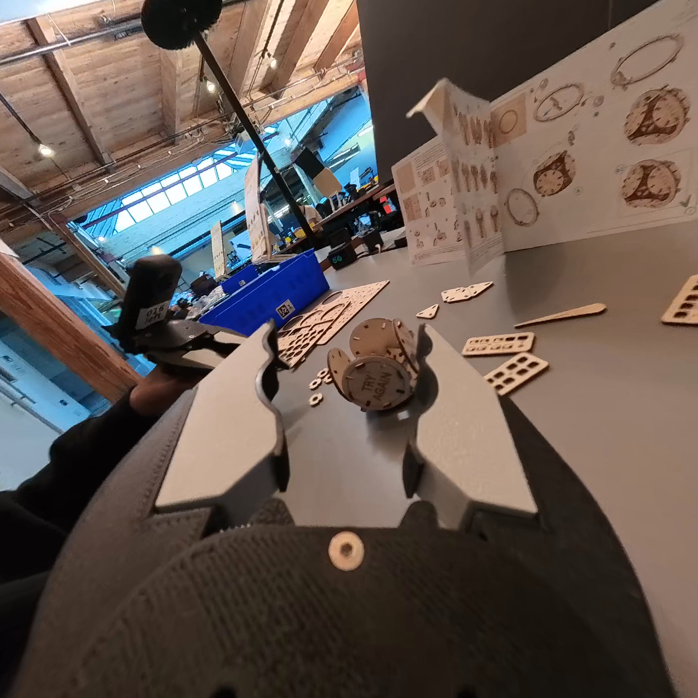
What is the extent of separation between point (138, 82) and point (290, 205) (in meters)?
4.40

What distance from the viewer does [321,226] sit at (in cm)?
335.3

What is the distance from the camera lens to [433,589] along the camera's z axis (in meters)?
0.05

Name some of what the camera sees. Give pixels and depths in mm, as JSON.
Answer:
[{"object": "wooden ball assembly", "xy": [377, 372], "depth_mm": 221}]

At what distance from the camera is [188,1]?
1.32m

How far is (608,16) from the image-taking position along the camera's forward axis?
0.867 ft

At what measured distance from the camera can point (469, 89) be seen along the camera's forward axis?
0.38m

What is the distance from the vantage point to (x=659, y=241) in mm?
250

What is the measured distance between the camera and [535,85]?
30.3 cm

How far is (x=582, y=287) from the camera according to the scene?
0.828ft

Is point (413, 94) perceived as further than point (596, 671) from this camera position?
Yes

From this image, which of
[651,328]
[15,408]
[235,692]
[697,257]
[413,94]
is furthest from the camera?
[15,408]

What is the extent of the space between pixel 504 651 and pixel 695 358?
208 mm

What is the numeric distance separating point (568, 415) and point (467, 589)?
0.17m

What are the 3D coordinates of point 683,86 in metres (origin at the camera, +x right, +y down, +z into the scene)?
(0.267, -0.209, 0.234)

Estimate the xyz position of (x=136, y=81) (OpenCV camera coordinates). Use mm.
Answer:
(-2876, -3619, 3963)

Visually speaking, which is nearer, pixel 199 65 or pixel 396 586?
pixel 396 586

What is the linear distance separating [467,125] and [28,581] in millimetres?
539
